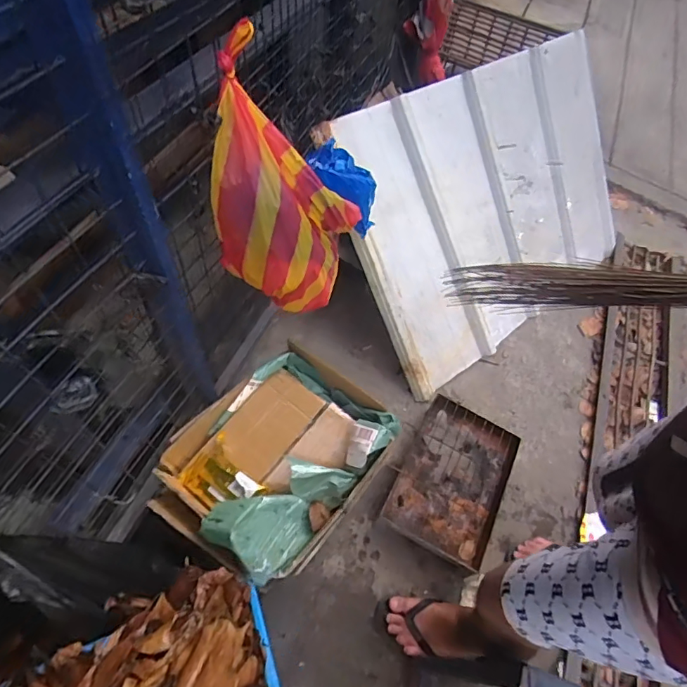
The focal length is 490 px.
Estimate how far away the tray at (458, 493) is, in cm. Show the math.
Opposite edges: (487, 420), (425, 549)
Actual size ≈ 35.8 cm
Size in pixels = sqrt((487 - 425)^2 + (549 - 420)^2) = 143 px
Depth = focal length * actual size / size in pixels = 490 * 35.8 / 143 = 122.7 cm
